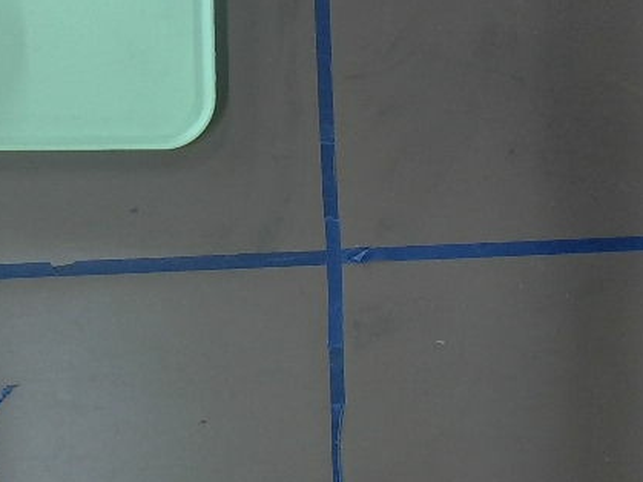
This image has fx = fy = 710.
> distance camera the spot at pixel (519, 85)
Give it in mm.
488 millimeters
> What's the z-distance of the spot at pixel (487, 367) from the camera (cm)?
49 centimeters
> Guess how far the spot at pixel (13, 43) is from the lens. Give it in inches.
18 inches
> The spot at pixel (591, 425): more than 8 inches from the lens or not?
yes
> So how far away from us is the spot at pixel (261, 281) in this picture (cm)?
48 centimeters
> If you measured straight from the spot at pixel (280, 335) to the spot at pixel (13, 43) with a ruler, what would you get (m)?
0.26 meters
